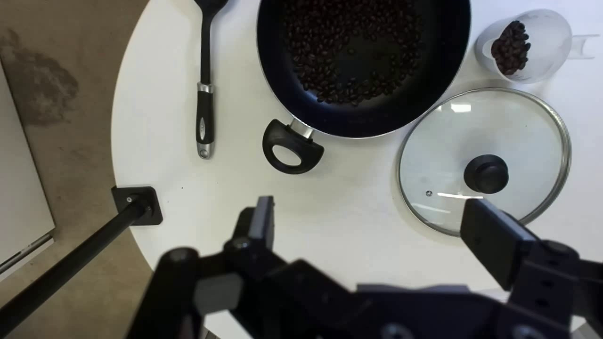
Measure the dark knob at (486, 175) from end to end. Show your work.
True size ≈ 5.7 cm
Edge pixels: (486, 155), (486, 193)
Size in pixels = 193 - 155 = 38 px
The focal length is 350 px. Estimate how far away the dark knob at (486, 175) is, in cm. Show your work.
Depth = focal length * true size / size in pixels = 350 * 5.7 / 38 = 52.5 cm
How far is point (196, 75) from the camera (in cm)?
56.2
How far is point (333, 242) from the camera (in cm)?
63.6
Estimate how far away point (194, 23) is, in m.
0.534
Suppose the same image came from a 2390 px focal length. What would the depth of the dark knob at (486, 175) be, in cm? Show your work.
Depth = focal length * true size / size in pixels = 2390 * 5.7 / 38 = 358.5 cm
